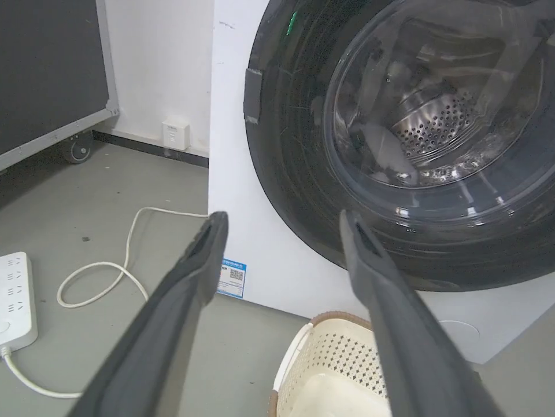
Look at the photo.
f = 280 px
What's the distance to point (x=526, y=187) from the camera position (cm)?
About 36.0 cm.
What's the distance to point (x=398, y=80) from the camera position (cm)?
I'd say 35.7 cm.
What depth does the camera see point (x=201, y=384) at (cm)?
That's 51.3 cm.
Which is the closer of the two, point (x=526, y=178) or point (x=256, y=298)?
Point (x=526, y=178), by the look of it.
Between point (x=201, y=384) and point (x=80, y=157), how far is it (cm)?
Around 95.0 cm, point to point.
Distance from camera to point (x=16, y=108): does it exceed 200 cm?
no
